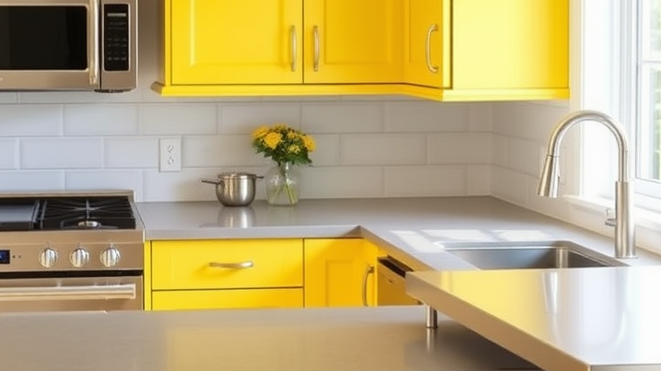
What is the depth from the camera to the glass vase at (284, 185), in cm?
438.7
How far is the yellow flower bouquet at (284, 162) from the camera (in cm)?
435.2
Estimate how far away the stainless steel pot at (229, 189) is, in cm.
429.7
